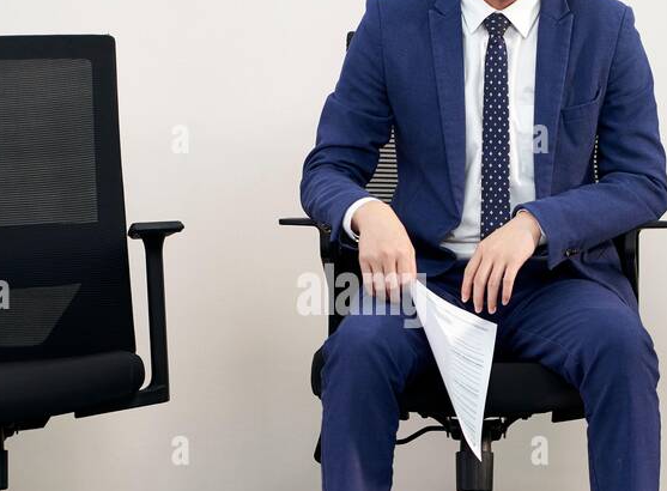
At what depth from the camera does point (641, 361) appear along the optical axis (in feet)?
6.90

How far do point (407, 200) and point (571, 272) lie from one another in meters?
0.29

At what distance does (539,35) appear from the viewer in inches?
92.8

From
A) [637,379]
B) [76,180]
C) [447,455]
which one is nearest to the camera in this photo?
[637,379]

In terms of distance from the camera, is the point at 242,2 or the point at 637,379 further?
the point at 242,2

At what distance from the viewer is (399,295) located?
83.9 inches

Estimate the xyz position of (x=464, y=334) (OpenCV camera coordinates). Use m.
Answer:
(0.19, 0.13, 2.13)

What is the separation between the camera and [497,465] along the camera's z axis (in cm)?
296

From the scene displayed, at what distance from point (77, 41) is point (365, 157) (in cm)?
54

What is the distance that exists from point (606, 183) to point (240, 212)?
0.93 m

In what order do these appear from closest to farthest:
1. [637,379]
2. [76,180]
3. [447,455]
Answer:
[637,379]
[76,180]
[447,455]

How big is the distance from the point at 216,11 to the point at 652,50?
0.87 metres

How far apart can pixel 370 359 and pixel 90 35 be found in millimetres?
838

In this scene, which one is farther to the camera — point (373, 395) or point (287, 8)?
point (287, 8)

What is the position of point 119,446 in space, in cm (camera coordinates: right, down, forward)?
(-44, 41, 301)

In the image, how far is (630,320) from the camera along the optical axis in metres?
2.16

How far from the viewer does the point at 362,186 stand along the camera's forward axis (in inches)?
97.0

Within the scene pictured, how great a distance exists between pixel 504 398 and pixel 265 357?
0.95m

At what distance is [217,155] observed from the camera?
9.85 feet

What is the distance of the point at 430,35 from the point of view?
237 centimetres

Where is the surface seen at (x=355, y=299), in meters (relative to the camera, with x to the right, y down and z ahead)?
(0.03, 0.09, 2.40)

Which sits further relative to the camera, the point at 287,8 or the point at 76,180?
the point at 287,8

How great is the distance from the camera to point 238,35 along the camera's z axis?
3.00 m
